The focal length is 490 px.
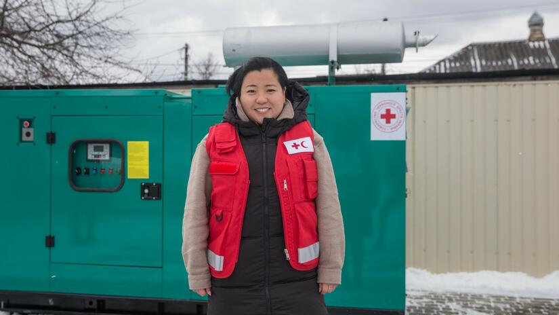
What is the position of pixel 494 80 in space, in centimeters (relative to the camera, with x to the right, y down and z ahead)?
(281, -100, 635)

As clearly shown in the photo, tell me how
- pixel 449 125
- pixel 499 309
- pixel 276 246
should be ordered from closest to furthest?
1. pixel 276 246
2. pixel 499 309
3. pixel 449 125

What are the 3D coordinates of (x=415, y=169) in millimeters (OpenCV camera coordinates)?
(1761, 154, 6328)

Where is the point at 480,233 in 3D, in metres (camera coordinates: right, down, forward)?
(2.53, 0.96, 6.14)

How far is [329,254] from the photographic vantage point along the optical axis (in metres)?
2.26

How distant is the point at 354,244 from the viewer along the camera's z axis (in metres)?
3.99

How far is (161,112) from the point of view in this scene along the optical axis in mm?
4164

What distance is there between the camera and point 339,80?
6.66m

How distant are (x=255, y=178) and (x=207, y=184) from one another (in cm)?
25

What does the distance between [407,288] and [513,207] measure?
1663 millimetres

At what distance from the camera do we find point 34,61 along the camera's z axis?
7.45m

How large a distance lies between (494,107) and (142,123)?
432 centimetres

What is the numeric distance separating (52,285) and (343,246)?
10.4 feet

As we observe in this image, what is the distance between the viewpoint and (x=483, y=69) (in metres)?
13.4

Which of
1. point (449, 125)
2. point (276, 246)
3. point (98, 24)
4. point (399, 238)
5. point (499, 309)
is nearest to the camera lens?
point (276, 246)

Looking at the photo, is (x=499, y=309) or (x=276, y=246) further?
(x=499, y=309)

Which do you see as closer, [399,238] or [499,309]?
[399,238]

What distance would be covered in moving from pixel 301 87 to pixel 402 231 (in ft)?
6.23

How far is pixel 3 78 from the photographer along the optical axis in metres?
7.69

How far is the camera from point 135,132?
4203 millimetres

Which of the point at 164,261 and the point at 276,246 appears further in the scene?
the point at 164,261

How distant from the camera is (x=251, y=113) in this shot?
2.32m

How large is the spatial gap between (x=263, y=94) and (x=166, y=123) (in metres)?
2.06
